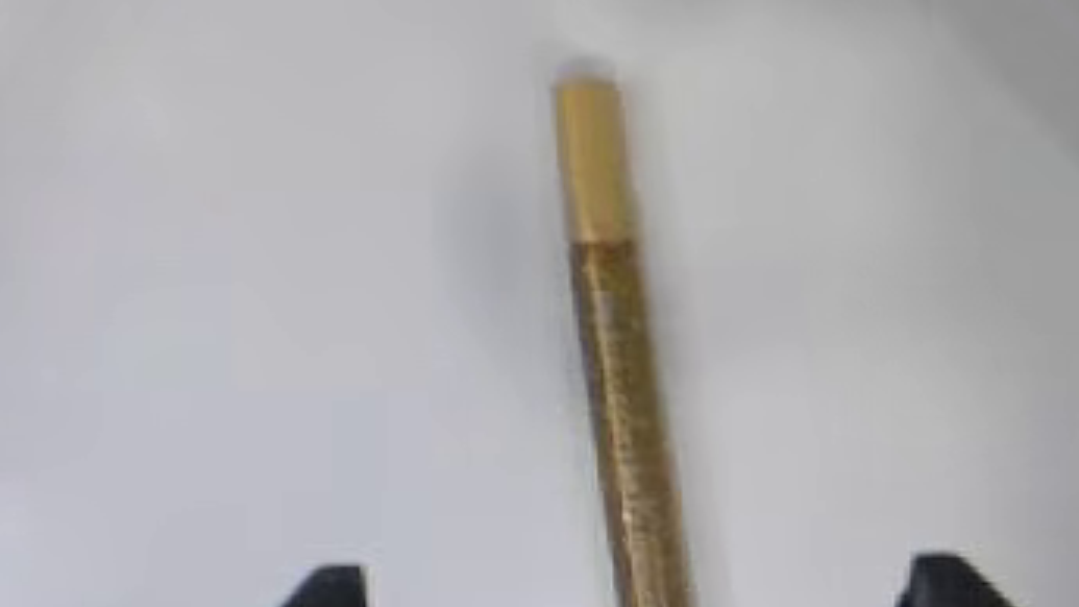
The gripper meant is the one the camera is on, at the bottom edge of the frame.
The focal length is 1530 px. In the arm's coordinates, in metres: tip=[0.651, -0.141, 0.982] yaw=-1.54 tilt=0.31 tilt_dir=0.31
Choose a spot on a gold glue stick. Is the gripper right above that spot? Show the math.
Gold glue stick: at (627, 417)
Going straight down, the gripper lands at: (692, 290)
Offset right in the image ≈ -0.012 m
Offset up in the image ≈ -0.024 m
Image right, in the arm's axes = (cos(yaw), sin(yaw)) = (cos(-1.54), sin(-1.54)) = (0.031, -1.000)
Image up, in the arm's axes = (-sin(yaw), cos(yaw)) = (1.000, 0.031)
Move = offset right × image right + offset up × image up = -0.012 × (0.031, -1.000) + (-0.024) × (1.000, 0.031) = (-0.024, 0.011) m
Goal = tip + move = (0.651, -0.141) + (-0.024, 0.011) = (0.627, -0.130) m
Distance to move = √((-0.024)² + 0.011²) = 0.026 m
Lined up (within 0.02 m)? 0.026 ≥ 0.02, so no
